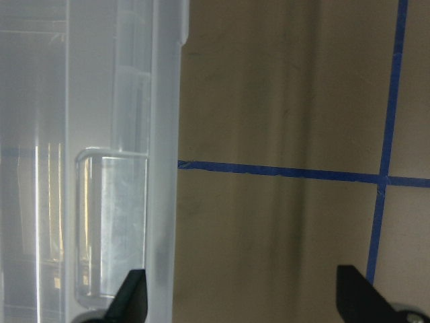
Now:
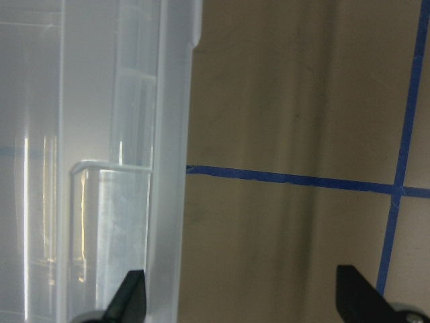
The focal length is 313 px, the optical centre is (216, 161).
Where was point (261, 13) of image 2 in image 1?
[249, 16]
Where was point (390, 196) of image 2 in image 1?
[376, 185]
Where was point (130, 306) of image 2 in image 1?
on the gripper
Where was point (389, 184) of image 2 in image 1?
[375, 174]
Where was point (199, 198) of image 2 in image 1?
[196, 192]
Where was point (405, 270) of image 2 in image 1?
[393, 256]
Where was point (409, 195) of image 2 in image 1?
[394, 184]
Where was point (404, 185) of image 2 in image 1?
[389, 174]
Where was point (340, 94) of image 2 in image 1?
[325, 90]
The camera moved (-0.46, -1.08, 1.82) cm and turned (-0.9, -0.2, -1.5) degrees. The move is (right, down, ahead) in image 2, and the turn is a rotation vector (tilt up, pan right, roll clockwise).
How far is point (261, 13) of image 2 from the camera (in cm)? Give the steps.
Same point in image 1: (249, 16)
Lens distortion: small
Corrected for the turn = (249, 16) rotated by (0.9, 0.2, 1.5) degrees = (254, 11)
Parallax in x = 254 − 261 = -7 px, too small to triangulate
Depth by eye ≈ 30.8 cm
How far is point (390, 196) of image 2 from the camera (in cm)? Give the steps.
Same point in image 1: (376, 185)
Lens distortion: small
Corrected for the turn = (376, 185) rotated by (0.9, 0.2, 1.5) degrees = (377, 184)
Parallax in x = 377 − 390 = -13 px
Pixels from centre = 377 − 216 = 161 px
Depth = (focal length × move right − pixels from centre × move ahead) ÷ parallax = (313 × (-0.46) − 161 × 1.82) ÷ (-13) = (-143.98 − 293.02) ÷ (-13) = -437 ÷ (-13) = 33.6 cm
